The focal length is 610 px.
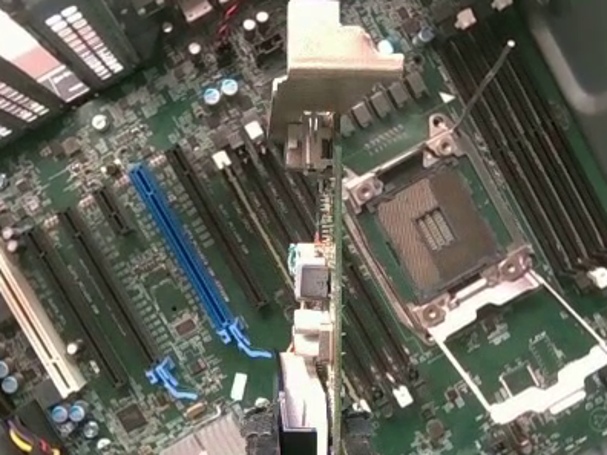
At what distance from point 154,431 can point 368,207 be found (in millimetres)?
158

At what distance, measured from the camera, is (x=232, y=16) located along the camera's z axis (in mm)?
302

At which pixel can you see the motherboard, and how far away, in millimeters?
(89, 187), 299 millimeters

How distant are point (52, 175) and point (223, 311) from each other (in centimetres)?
11.0

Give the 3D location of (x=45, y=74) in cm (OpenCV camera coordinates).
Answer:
(-10.8, -6.4, 25.0)

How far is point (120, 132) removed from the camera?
30.1 cm

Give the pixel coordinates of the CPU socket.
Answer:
(442, 227)

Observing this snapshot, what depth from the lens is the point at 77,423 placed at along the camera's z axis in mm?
294

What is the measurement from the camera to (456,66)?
0.313 m

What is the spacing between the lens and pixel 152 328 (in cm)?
30.1

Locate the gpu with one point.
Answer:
(311, 328)

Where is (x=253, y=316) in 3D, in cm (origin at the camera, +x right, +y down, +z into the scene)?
(-2.5, 4.5, 30.4)

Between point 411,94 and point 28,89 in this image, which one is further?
point 411,94

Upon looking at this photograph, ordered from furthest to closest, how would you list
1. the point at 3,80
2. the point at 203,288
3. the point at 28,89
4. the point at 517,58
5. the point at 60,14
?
the point at 517,58 > the point at 203,288 > the point at 28,89 > the point at 3,80 > the point at 60,14

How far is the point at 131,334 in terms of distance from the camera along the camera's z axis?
295 mm

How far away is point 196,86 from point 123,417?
17.1cm

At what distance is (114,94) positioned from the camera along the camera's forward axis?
0.301 m

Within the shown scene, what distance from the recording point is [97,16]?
22.5cm

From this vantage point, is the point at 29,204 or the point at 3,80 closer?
the point at 3,80

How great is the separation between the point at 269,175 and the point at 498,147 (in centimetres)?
11.8
